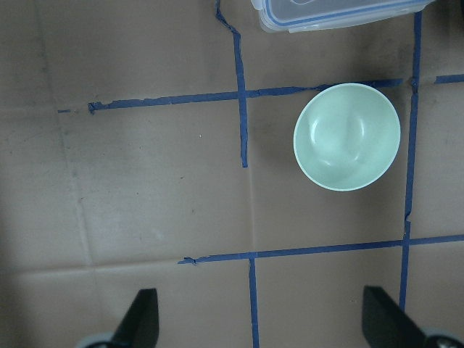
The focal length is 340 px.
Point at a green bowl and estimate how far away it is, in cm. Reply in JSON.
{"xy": [346, 130], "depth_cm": 46.2}
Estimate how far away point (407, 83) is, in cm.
45.5
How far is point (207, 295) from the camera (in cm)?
52.4
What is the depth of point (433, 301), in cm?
53.7
